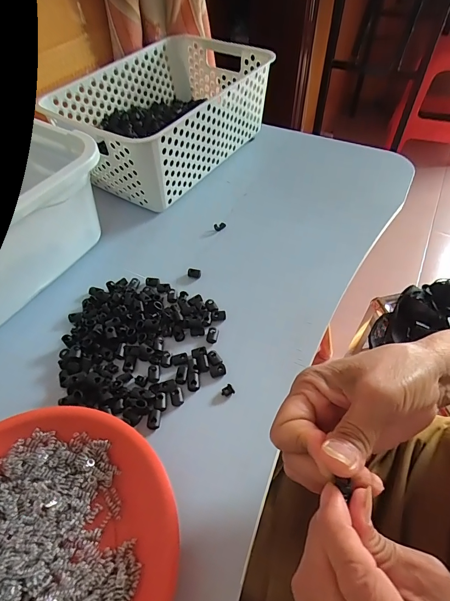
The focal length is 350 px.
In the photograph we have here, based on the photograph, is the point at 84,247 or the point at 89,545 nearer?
the point at 89,545

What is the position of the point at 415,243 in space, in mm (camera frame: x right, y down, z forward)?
(705, -211, 1289)

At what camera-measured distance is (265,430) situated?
0.302m

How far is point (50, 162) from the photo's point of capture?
42.5cm

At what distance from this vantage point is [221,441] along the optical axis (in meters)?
0.297

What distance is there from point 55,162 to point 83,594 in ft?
1.373

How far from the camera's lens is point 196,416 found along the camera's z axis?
1.002 ft

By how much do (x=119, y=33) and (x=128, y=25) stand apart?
0.018 m

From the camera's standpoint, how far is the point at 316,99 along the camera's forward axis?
1504 mm

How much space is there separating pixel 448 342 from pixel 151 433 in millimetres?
239

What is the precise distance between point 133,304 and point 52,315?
0.091 meters

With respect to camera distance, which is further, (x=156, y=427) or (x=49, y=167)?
(x=49, y=167)

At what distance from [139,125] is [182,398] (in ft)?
1.385

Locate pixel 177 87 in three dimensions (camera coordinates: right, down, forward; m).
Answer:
(-0.083, -0.372, 0.609)

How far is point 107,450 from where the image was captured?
269mm

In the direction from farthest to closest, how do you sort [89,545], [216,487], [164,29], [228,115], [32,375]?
[164,29], [228,115], [32,375], [216,487], [89,545]

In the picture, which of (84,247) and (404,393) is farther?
(84,247)

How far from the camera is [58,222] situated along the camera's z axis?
0.370 metres

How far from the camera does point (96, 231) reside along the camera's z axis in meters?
0.431

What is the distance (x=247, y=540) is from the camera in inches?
9.92

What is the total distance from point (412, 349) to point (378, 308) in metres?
0.672

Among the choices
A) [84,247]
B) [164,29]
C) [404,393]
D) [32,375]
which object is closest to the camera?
[404,393]

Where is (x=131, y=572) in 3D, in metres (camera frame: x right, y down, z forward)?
(-0.061, 0.176, 0.225)
